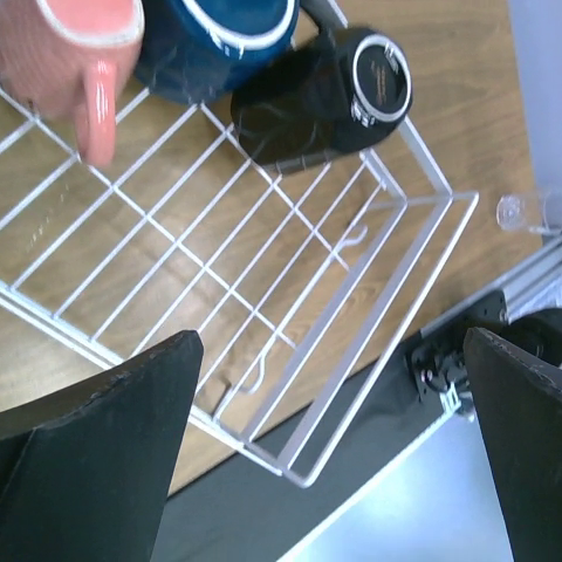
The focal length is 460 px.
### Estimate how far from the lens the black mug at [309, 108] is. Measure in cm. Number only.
27.3

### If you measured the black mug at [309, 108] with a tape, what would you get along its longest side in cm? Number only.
12.8

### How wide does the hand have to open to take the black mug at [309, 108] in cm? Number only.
7.3

